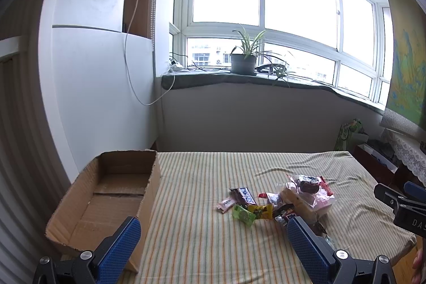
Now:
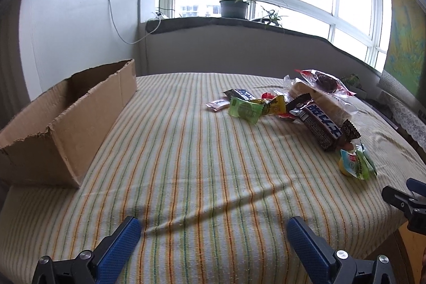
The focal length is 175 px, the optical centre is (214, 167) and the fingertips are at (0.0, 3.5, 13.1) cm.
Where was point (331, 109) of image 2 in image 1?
[307, 214]
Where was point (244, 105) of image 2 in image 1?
[243, 212]
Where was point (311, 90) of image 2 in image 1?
[295, 197]
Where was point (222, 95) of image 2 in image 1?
[229, 190]
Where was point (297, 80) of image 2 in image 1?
[286, 185]
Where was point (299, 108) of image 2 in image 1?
[282, 215]
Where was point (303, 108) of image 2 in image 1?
[284, 216]
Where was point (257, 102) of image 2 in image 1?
[252, 210]
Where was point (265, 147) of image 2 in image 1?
[252, 249]
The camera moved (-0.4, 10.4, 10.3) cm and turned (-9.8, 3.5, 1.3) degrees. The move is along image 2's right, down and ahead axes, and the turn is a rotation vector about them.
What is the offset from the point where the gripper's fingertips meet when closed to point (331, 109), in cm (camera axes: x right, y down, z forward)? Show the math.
In image 1: (307, 214)
Lens distortion: too large to triangulate
Depth ≈ 17.3 cm
Right of the camera ≈ 14.7 cm
Down from the camera ≈ -7.2 cm
Offset = (right, down, depth) - fingertips = (14.7, -7.2, 17.3) - (0.0, 3.5, 13.1) = (14.7, -10.7, 4.2) cm
Between the fingers? no
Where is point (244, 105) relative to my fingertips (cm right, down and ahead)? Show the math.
In image 1: (243, 212)
Lens distortion: too large to triangulate
Depth ≈ 20.6 cm
Right of the camera ≈ 3.8 cm
Down from the camera ≈ -7.7 cm
Offset = (right, down, depth) - fingertips = (3.8, -7.7, 20.6) - (0.0, 3.5, 13.1) = (3.8, -11.2, 7.5) cm
Between the fingers? no
